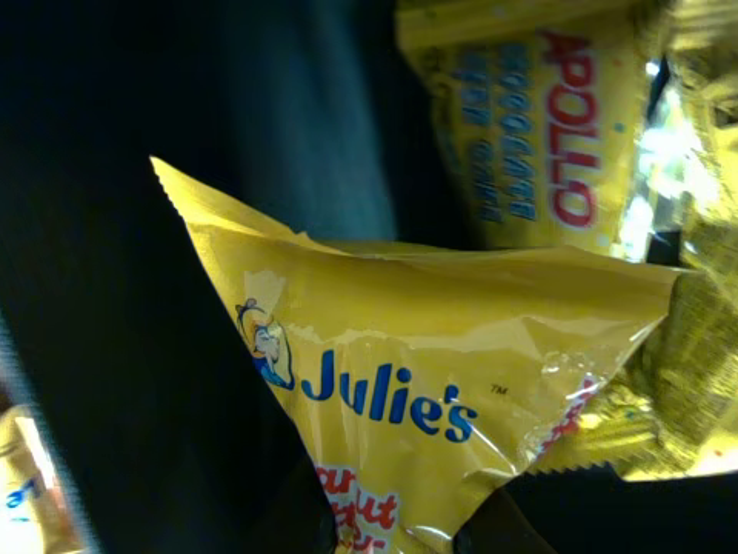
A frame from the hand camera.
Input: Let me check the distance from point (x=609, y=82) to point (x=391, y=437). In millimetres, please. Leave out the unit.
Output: 80
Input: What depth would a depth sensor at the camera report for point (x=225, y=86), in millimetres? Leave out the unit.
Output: 116
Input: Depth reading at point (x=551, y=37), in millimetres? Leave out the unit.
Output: 98
